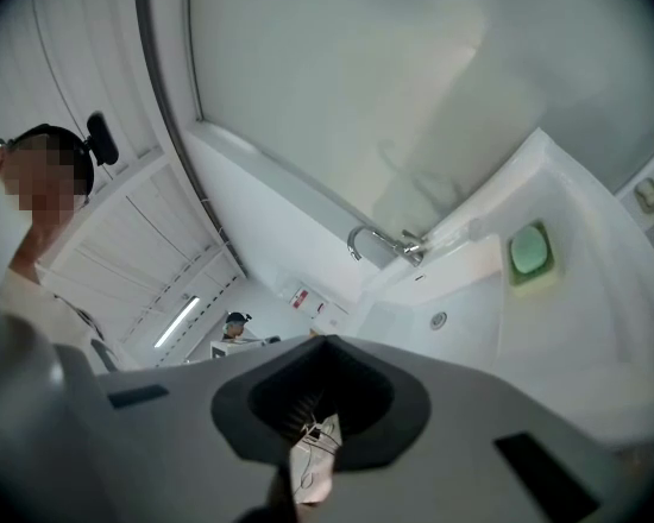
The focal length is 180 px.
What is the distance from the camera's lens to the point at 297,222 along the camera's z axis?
3.300 ft

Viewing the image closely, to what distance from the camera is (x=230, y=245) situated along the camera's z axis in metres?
3.02

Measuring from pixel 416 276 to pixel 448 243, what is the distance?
6.32 inches

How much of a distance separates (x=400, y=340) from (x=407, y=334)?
0.123 feet

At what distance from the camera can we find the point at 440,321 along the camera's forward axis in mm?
510

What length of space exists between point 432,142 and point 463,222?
271mm

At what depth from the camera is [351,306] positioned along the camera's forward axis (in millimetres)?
1514

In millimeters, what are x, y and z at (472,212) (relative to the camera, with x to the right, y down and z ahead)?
(399, -128, 402)

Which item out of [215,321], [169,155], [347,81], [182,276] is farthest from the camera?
[215,321]

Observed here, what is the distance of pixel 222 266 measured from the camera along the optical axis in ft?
11.55

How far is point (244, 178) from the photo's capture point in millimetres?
996

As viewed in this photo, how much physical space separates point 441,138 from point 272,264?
201.6 cm

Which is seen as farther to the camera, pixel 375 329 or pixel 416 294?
pixel 375 329

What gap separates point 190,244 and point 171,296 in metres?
1.01

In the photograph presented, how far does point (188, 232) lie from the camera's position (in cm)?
215.1

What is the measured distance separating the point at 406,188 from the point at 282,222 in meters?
0.78

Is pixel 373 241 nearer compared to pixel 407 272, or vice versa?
pixel 407 272

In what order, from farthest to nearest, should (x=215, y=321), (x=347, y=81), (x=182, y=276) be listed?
1. (x=215, y=321)
2. (x=182, y=276)
3. (x=347, y=81)

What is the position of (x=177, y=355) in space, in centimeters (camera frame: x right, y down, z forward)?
(-375.7, 248.6, 354.2)

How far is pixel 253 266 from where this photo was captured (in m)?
3.18

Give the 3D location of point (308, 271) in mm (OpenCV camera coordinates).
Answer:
(-154, 86, 1501)

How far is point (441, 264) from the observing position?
47.9 centimetres

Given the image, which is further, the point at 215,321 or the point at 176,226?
the point at 215,321
